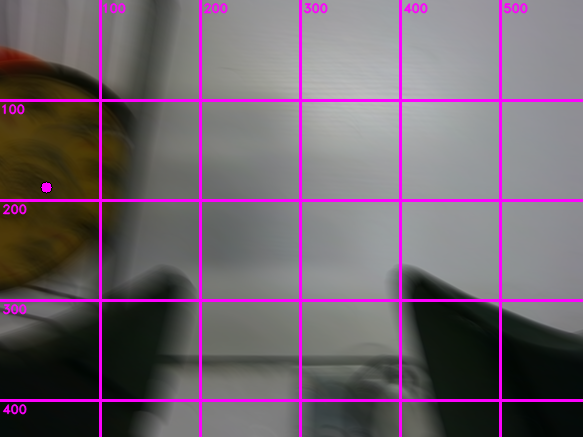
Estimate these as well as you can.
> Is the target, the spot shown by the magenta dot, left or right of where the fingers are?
Left
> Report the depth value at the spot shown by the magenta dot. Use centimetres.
23.6 cm
